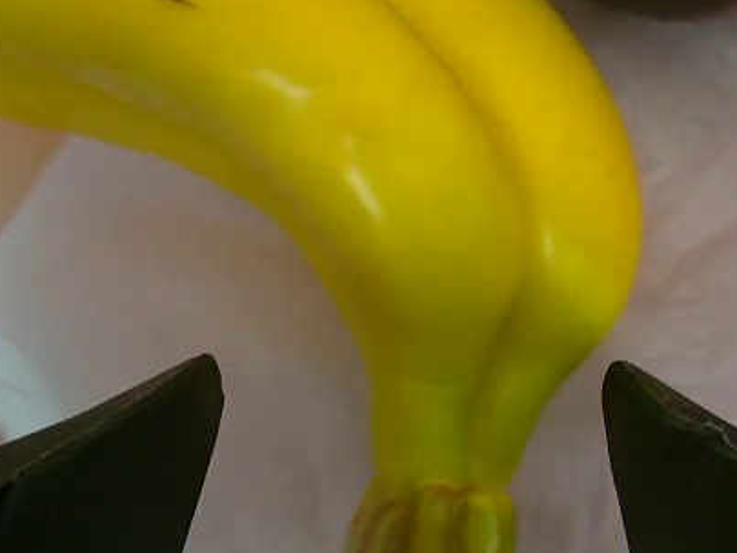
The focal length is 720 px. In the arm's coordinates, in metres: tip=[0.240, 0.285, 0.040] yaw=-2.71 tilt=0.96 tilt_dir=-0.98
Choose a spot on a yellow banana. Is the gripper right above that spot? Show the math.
Yellow banana: pixel (386, 199)
Going straight down, the gripper lands at: (408, 377)
Offset right in the picture ≈ 0.008 m, after correcting for the viewing angle (in raw pixels, the point is left of the landing spot)
Offset up in the picture ≈ 0.028 m
Picture right, in the arm's axes = (cos(yaw), sin(yaw)) = (cos(-2.71), sin(-2.71)) = (-0.908, -0.418)
Picture up, in the arm's axes = (-sin(yaw), cos(yaw)) = (0.418, -0.908)
Move = offset right * picture right + offset up * picture up = 0.008 * (-0.908, -0.418) + 0.028 * (0.418, -0.908) = (0.004, -0.029) m
Target = tip + move = (0.240, 0.285) + (0.004, -0.029) = (0.244, 0.256) m
Distance to move = sqrt(0.004^2 + (-0.029)^2) = 0.029 m
Lined up (within 0.02 m)? 0.029 >= 0.02, so no
